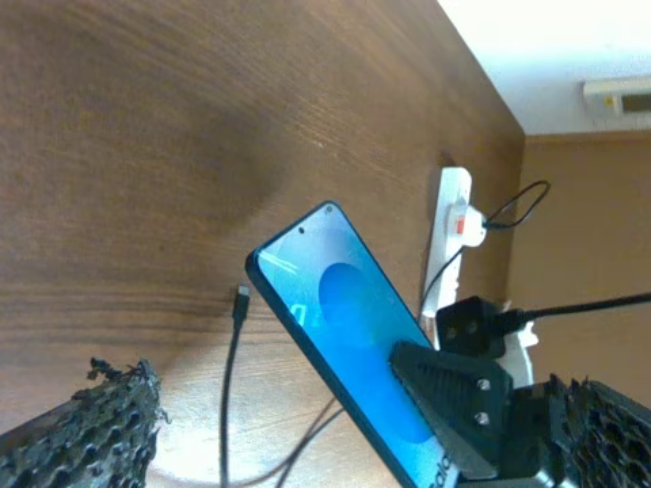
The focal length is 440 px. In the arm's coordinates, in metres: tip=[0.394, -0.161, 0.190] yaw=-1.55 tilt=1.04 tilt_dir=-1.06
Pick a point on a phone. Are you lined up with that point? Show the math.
Phone: pixel (318, 277)
Going straight down, the gripper lands at: (11, 302)
Error right in the image ~ 0.084 m
Error up in the image ~ 0.013 m
Image right, in the arm's axes = (cos(yaw), sin(yaw)) = (cos(-1.55), sin(-1.55)) = (0.021, -1.000)
Image up, in the arm's axes = (-sin(yaw), cos(yaw)) = (1.000, 0.021)
Move = error right * image right + error up * image up = 0.084 * (0.021, -1.000) + 0.013 * (1.000, 0.021) = (0.015, -0.084) m
Target = tip + move = (0.394, -0.161) + (0.015, -0.084) = (0.409, -0.245) m
Distance to move = sqrt(0.015**2 + (-0.084)**2) = 0.085 m
Lined up (within 0.02 m)? 0.085 >= 0.02, so no
